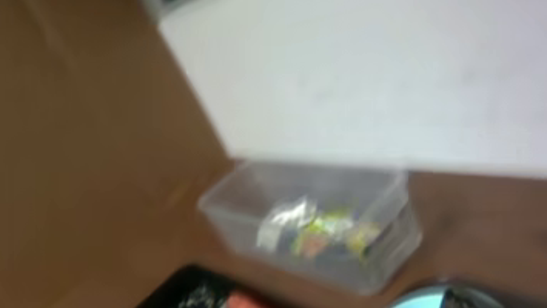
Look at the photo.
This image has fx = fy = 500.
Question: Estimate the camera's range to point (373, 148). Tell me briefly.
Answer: Looks like 84.7 centimetres.

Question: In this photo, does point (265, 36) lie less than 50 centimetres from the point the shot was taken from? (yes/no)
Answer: No

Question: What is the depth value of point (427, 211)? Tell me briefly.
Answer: Estimated at 70.1 centimetres.

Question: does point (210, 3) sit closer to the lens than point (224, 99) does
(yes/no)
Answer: Yes

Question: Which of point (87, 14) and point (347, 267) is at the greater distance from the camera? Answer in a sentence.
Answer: It's point (87, 14).

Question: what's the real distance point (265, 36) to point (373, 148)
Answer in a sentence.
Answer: It's about 25.9 centimetres.

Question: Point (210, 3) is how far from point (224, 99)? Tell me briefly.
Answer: Just about 22.5 centimetres.

